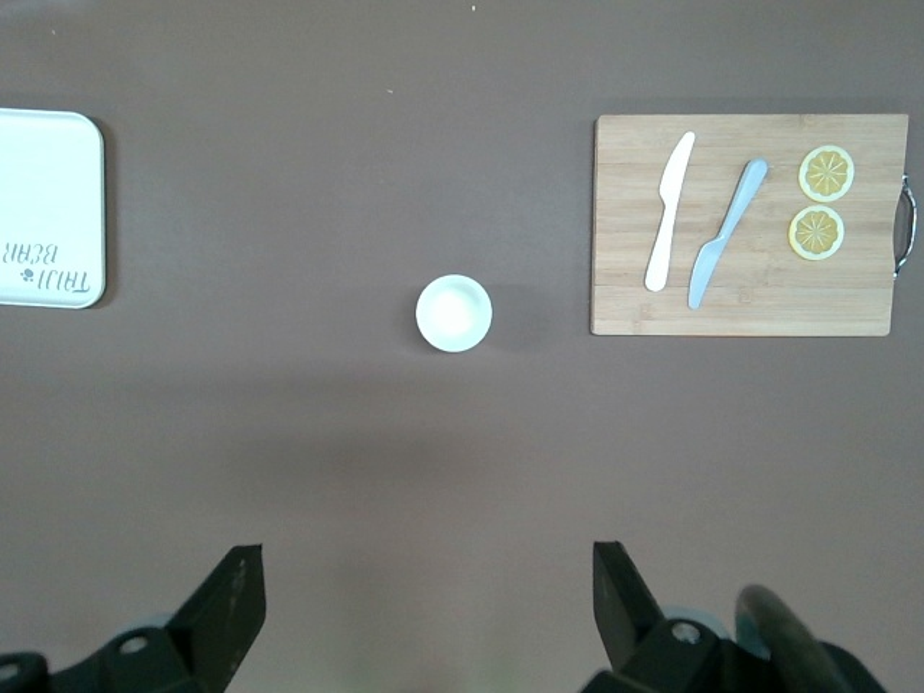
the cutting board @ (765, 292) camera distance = 62.3 centimeters.
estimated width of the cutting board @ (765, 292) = 33.2 centimeters.
